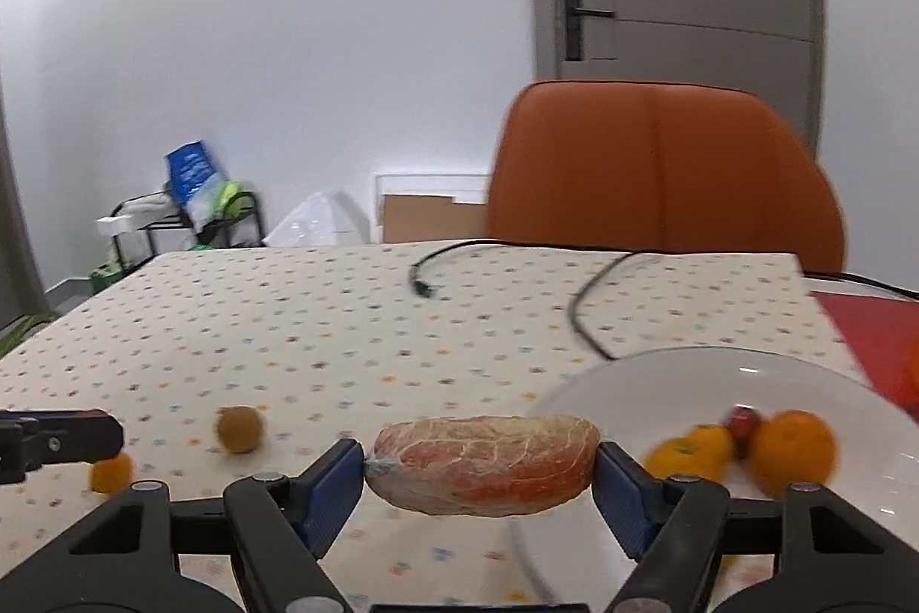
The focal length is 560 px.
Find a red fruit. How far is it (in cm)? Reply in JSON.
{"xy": [745, 418], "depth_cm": 24.8}
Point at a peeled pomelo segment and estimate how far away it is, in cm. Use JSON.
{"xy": [445, 465], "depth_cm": 12.3}
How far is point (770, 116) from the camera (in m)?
0.632
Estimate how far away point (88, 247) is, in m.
2.190
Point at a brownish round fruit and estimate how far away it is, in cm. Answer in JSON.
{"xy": [241, 425], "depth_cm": 27.8}
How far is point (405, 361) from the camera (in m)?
0.362
